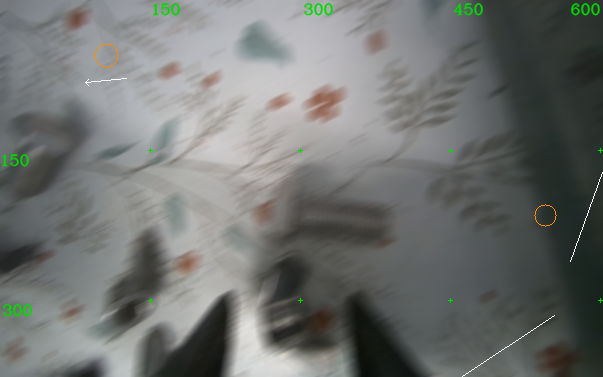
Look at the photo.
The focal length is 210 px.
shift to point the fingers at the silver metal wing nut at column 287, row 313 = Left by 0.0 cm, then down by 0.3 cm
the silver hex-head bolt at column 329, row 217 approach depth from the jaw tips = 1.2 cm
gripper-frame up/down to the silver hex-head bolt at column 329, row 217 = Up by 3.5 cm
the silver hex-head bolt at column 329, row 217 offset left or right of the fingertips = Right by 1.8 cm
